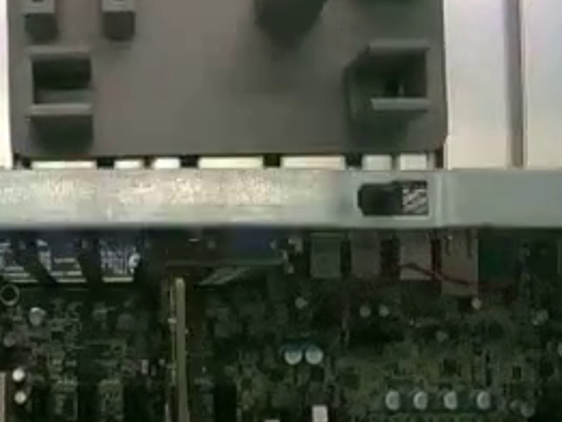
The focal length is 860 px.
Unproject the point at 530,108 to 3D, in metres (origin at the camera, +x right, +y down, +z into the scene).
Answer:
(0.118, -0.048, 0.447)

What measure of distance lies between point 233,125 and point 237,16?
0.053 m

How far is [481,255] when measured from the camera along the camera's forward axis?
411 millimetres

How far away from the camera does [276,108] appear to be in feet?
1.370

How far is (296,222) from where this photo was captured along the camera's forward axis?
0.242 meters

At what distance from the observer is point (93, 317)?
14.70 inches

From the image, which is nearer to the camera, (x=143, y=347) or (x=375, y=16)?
(x=143, y=347)

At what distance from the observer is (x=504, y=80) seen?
44.8 centimetres

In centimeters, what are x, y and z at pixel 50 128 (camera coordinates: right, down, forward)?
(-10.6, -3.9, 39.2)

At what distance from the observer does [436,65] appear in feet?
1.420

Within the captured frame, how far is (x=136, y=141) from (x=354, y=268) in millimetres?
116

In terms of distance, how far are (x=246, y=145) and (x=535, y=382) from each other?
0.171 m

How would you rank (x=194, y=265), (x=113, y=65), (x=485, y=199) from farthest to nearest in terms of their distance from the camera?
(x=113, y=65) → (x=194, y=265) → (x=485, y=199)

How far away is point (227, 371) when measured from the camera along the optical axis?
380mm

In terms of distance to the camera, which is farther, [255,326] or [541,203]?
[255,326]

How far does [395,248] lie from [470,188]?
4.91 inches

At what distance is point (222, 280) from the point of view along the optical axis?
381 mm

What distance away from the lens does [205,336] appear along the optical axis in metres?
0.381

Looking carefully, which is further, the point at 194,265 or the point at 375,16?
the point at 375,16

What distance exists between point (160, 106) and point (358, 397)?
163mm

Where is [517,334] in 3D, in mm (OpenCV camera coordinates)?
(107, 58, 409)

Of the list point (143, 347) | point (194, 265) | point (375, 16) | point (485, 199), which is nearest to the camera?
point (485, 199)

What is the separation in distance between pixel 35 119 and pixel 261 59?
115 mm
